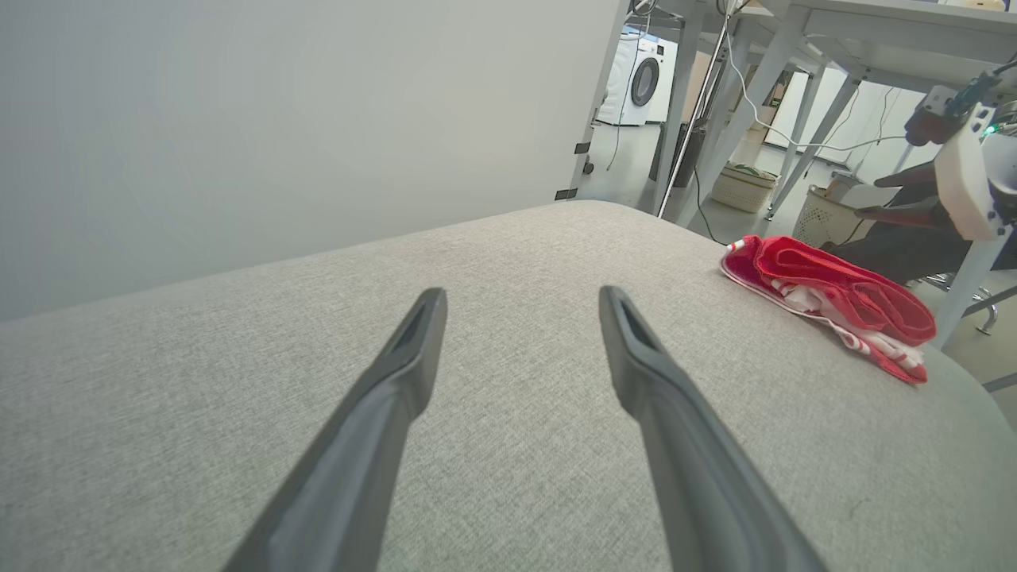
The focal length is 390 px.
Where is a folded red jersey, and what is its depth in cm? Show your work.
Pixel: (843, 297)
Edge pixels: (821, 323), (855, 265)
Size in the image = √((855 - 821)² + (323 - 265)²) = 67 px
Actual size ≈ 5.6 cm
Depth = focal length × actual size / size in the image = 390 × 5.6 / 67 = 32.6 cm
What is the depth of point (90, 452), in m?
0.135
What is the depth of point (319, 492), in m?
0.056
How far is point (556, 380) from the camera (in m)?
0.214
